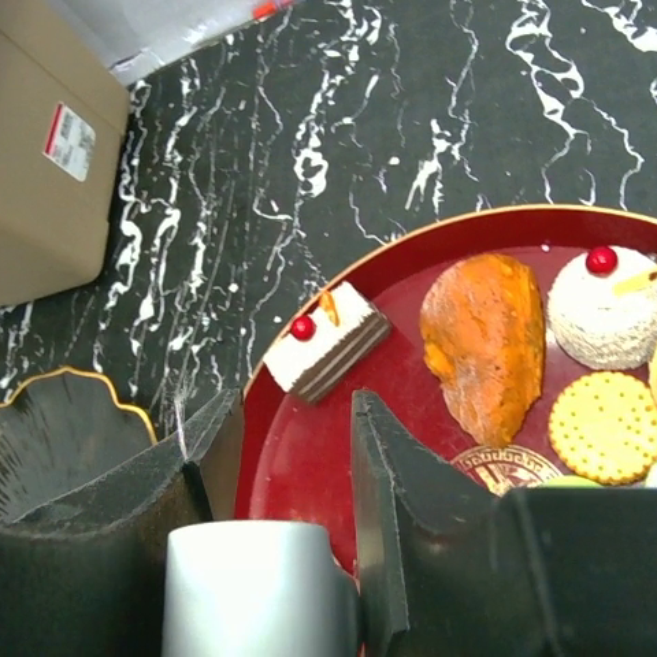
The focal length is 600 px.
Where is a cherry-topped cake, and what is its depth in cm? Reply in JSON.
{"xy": [611, 304], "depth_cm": 25.2}
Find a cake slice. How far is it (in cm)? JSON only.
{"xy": [326, 342], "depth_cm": 31.1}
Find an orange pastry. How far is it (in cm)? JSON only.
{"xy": [483, 336], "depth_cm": 28.1}
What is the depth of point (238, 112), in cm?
47.5
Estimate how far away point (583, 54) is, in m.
0.34
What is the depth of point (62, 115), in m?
0.46
